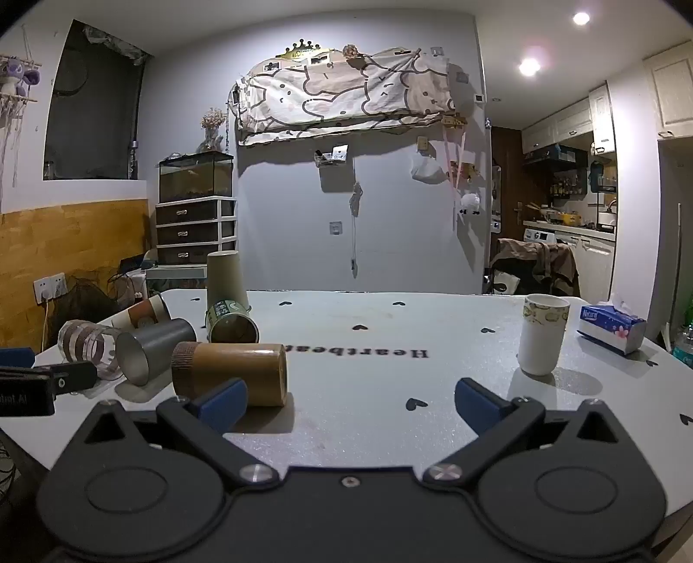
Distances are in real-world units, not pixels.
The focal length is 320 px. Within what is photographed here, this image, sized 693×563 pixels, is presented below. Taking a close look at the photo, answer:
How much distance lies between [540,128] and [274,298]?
3.049m

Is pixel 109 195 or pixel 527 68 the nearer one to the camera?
pixel 109 195

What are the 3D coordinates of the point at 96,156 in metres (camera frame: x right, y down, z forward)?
(-1.203, -0.677, 1.029)

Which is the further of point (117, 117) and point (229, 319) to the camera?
point (117, 117)

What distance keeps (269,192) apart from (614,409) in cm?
138.9

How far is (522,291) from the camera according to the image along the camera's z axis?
1.254 meters

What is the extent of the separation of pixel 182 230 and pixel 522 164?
331.2 centimetres

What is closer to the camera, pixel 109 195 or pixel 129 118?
pixel 109 195

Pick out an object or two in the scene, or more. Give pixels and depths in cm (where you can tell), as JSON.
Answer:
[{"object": "brown cup", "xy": [230, 373]}, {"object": "white paper cup", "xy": [542, 334], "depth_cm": 34.8}, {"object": "blue tissue box", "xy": [611, 327], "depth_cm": 40.7}]

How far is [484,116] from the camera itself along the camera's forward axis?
1.126 meters

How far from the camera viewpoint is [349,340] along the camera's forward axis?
0.510m

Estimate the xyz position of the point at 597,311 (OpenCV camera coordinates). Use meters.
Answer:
(0.416, 0.017, 0.438)

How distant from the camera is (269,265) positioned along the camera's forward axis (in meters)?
1.413

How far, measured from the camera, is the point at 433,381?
0.381 m

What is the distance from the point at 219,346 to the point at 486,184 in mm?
1254

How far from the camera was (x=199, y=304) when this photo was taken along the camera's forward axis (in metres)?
0.705

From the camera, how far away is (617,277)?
1485 mm

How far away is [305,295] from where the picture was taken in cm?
77.3
